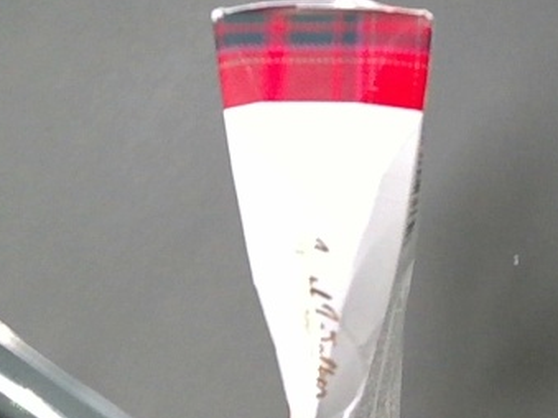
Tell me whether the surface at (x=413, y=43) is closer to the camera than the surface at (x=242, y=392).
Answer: yes
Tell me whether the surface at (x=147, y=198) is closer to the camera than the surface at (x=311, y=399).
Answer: no
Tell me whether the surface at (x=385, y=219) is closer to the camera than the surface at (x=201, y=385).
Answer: yes
